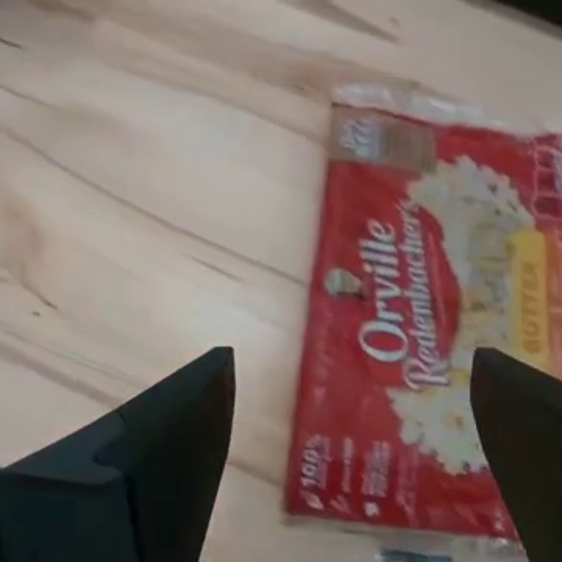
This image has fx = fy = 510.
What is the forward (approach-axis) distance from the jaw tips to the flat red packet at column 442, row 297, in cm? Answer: Around 7.2 cm to go.
